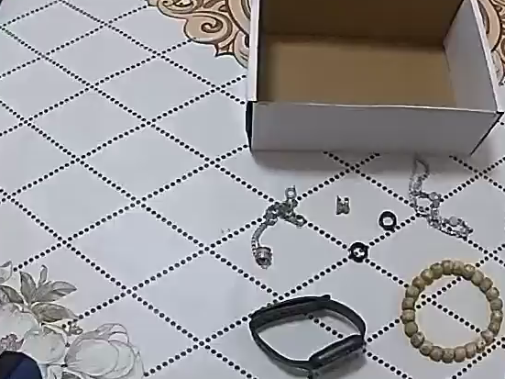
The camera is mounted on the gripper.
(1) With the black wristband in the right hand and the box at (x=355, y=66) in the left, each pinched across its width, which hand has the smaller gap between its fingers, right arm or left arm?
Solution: right arm
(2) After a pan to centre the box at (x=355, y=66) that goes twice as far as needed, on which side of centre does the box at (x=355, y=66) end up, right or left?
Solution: left
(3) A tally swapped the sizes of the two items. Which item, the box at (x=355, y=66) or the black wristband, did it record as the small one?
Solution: the box
